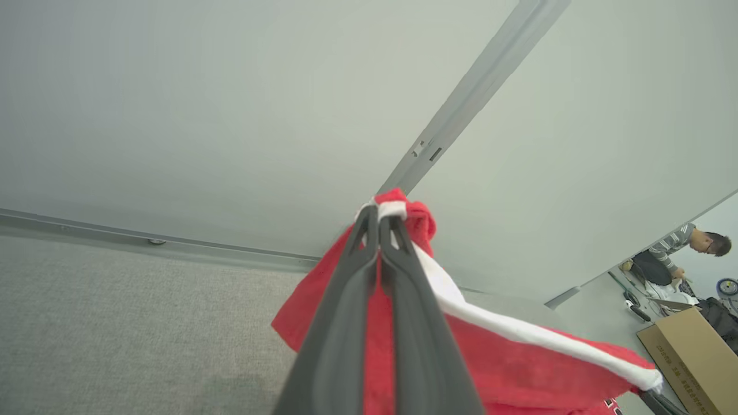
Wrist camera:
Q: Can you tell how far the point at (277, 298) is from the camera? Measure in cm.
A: around 33.2 cm
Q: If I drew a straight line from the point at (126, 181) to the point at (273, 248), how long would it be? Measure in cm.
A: around 32.6 cm
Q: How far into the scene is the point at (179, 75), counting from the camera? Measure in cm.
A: around 39.2 cm
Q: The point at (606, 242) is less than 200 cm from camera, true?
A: yes
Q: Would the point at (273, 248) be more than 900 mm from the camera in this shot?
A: no
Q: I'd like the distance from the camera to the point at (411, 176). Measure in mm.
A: around 613 mm
